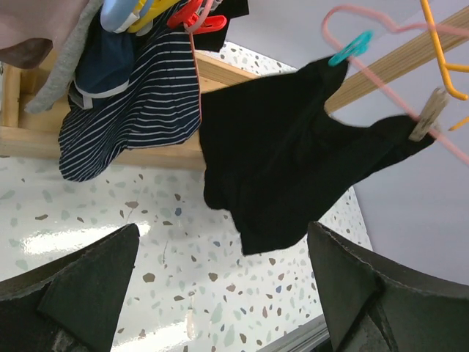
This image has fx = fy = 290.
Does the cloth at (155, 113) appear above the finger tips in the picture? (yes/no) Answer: yes
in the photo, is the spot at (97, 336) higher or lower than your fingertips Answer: lower
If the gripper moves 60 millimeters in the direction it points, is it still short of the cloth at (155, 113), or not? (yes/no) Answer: yes
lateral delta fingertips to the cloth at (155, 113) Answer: left: 2.6 inches
